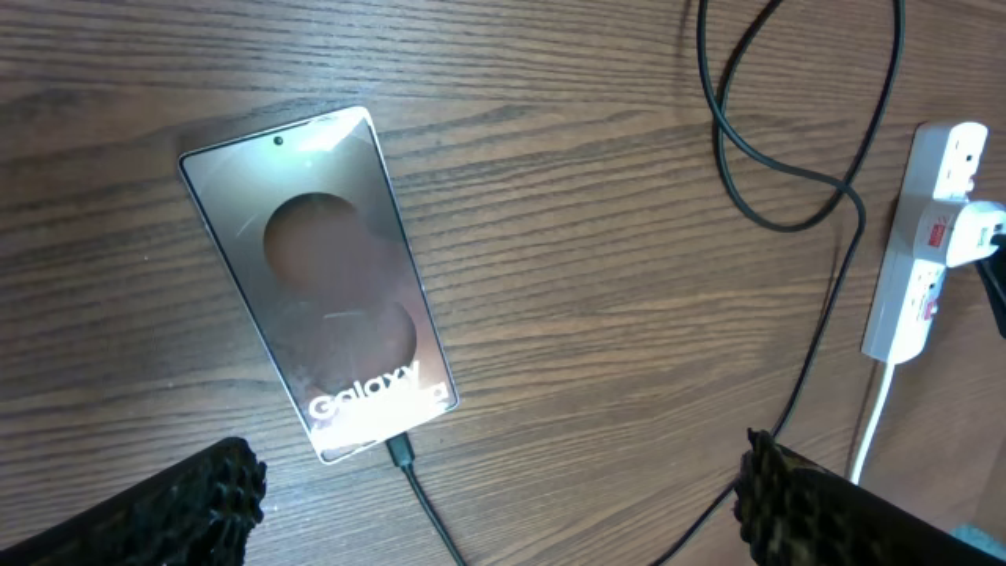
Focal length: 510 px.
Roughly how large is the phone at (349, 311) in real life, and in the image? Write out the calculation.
Real span ≈ 16.1 cm
Edges: (269, 130), (402, 431)
Apparent span = √((402 - 269)² + (431 - 130)²) = 329 px
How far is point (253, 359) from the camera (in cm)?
24.0
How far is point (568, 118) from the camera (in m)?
0.273
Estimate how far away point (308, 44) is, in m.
0.212
